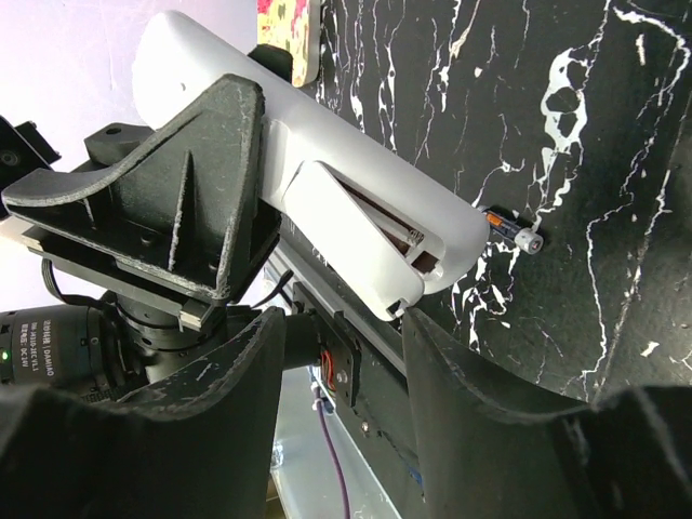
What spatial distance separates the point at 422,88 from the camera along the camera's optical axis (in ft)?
0.930

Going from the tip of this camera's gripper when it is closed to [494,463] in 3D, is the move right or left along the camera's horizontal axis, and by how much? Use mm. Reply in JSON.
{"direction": "right", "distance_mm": 22}

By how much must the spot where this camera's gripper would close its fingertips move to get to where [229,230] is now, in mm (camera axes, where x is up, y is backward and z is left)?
(31, -1, 41)

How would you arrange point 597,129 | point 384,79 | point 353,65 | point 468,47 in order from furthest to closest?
point 353,65, point 384,79, point 468,47, point 597,129

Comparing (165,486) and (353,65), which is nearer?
(165,486)

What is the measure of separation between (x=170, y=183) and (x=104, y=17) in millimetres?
559

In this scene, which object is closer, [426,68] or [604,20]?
[604,20]

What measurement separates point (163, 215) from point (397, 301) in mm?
98

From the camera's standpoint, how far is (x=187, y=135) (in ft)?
0.461

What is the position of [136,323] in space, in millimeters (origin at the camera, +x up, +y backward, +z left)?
(-30, -212, 107)

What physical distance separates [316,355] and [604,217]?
0.367 m

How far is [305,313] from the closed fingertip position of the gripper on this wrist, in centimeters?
37.2

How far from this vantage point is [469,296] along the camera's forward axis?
26.2 centimetres

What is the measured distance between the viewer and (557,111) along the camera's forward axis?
0.192 m

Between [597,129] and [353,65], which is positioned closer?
[597,129]

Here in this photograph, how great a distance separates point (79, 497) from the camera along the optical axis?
0.135ft

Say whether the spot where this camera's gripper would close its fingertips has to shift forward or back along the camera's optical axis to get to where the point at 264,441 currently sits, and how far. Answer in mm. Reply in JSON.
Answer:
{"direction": "back", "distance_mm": 39}

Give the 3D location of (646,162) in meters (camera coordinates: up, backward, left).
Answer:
(0.039, -0.159, -0.112)

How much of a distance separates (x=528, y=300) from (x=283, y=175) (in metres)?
0.144

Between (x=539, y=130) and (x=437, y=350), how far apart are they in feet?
0.486

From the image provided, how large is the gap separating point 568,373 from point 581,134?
0.111m

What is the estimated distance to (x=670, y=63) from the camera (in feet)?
0.486

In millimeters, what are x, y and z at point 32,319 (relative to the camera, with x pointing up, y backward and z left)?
(-29, -220, 167)

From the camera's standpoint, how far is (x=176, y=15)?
0.139 meters

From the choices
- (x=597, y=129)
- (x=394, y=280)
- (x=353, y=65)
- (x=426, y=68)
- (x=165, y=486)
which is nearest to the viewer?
(x=165, y=486)

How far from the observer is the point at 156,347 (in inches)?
8.93

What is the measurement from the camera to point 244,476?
0.091 metres
